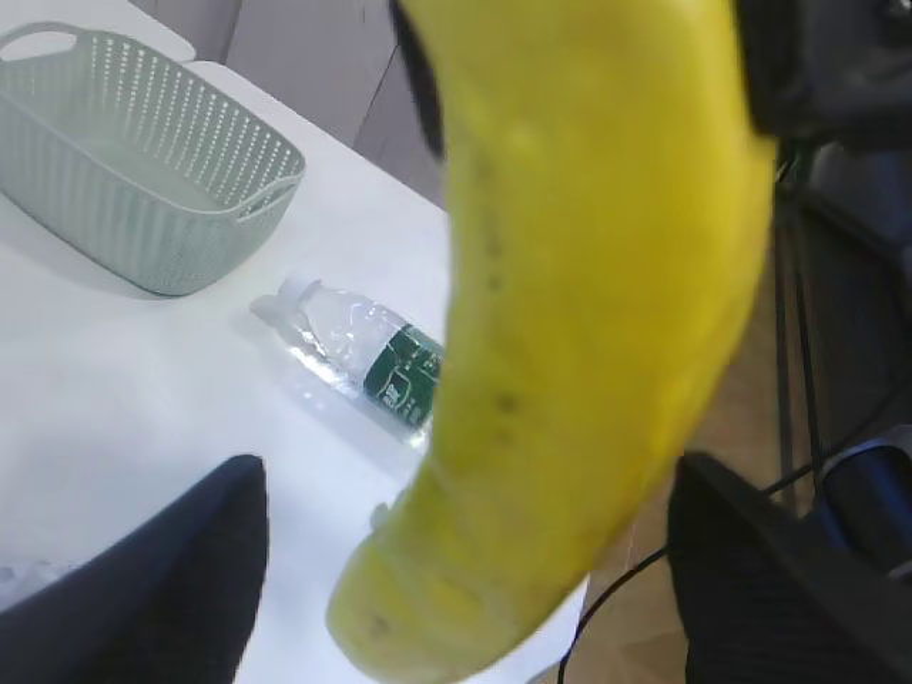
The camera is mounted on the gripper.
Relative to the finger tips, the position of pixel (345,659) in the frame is lower.
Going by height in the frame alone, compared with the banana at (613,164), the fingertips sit lower.
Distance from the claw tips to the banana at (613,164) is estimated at 2.6 in.
